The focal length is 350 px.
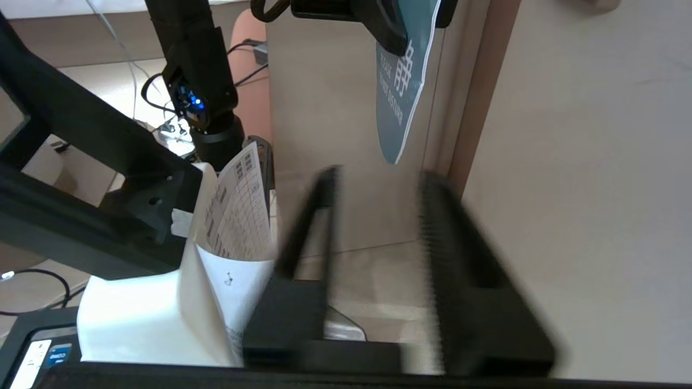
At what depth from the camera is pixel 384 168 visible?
882mm

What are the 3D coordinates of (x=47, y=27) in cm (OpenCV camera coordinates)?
(-187.3, -105.2, 216.4)

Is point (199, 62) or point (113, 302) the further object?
point (199, 62)

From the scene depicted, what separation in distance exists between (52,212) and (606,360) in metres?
0.564

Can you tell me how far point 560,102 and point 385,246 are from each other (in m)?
0.814

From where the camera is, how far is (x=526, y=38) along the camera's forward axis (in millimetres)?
380

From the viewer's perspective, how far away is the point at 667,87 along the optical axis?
29.0 centimetres

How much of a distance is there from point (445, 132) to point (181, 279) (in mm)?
723

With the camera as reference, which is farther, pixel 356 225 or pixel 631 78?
pixel 356 225

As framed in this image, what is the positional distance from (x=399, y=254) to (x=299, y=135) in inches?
21.64

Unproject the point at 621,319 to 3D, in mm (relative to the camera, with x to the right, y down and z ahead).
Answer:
(309, 139, 390)

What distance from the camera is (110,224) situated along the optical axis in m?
0.186

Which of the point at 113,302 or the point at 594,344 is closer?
the point at 113,302

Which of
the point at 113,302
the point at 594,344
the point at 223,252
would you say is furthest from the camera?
the point at 594,344

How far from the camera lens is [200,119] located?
0.506 m

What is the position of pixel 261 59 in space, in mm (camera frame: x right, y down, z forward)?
(-254, -405, 1031)

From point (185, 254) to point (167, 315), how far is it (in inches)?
1.47

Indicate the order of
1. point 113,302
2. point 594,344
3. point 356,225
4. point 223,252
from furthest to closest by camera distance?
point 356,225, point 594,344, point 223,252, point 113,302

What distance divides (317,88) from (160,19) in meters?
0.329

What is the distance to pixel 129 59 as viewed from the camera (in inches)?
85.40

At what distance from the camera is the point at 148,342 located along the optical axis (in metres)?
0.214

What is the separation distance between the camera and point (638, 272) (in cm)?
35.8

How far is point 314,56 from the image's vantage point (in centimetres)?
65.0
